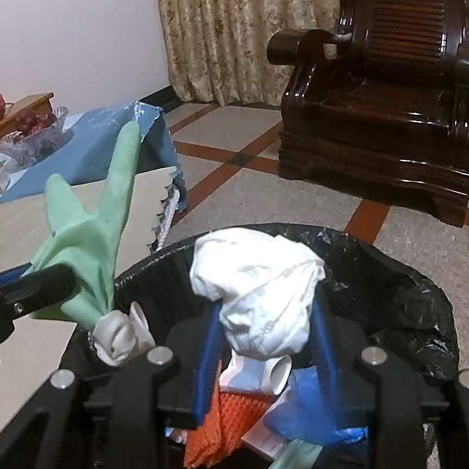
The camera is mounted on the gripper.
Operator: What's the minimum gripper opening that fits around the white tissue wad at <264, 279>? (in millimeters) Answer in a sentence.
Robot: The span of the white tissue wad at <264, 279> from edge to edge is 42 millimeters.
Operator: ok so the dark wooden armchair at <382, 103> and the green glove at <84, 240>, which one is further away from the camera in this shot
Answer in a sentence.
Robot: Looking at the dark wooden armchair at <382, 103> and the green glove at <84, 240>, the one further back is the dark wooden armchair.
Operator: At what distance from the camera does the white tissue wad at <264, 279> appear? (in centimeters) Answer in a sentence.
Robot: The depth of the white tissue wad at <264, 279> is 9.9 centimeters.
